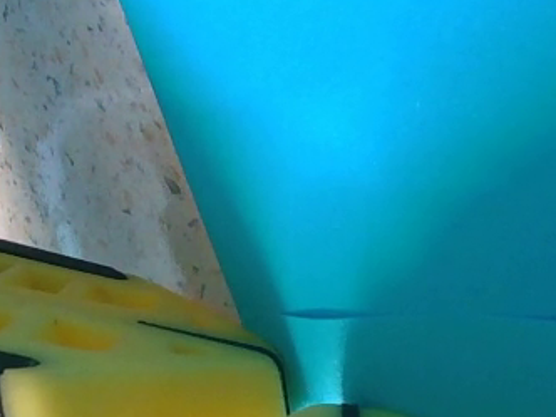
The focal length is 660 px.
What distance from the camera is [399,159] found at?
7.1 centimetres

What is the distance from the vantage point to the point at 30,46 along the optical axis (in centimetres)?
13.8

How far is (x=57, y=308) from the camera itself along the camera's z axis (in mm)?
96

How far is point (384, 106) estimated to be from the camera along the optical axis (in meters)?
0.070

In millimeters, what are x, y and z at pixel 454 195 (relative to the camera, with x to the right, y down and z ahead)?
(18, -1, 67)

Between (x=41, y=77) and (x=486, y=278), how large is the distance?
10.6 cm

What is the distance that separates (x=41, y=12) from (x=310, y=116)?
0.246 feet

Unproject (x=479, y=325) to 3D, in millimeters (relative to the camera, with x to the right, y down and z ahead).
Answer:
(22, 13, 70)

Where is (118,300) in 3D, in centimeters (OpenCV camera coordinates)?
(-2.6, 1.5, 10.9)

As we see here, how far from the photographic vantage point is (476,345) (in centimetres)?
7.1

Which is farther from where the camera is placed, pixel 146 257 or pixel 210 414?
pixel 146 257

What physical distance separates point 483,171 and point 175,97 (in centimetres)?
5.4

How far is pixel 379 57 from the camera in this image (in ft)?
0.225

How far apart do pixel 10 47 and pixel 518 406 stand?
0.127 m

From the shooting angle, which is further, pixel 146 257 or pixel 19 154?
pixel 19 154

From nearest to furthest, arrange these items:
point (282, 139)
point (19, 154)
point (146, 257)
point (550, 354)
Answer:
point (550, 354)
point (282, 139)
point (146, 257)
point (19, 154)

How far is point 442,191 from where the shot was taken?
6.8 centimetres

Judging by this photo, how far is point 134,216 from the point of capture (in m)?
0.127

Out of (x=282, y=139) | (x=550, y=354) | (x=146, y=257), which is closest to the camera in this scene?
(x=550, y=354)

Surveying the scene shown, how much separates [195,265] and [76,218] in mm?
45

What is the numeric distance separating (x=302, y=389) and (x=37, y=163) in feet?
0.293

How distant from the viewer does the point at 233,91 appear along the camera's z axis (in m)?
0.090

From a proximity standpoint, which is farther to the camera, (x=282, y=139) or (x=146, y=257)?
(x=146, y=257)
